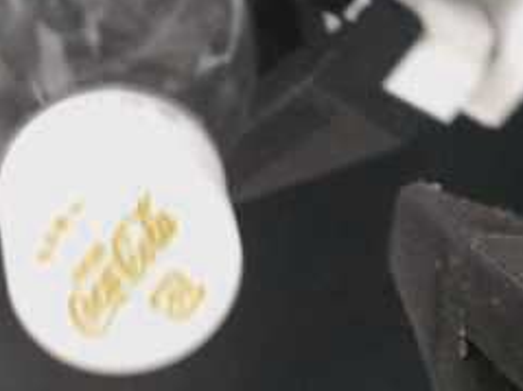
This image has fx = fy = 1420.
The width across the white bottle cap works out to three centimetres.
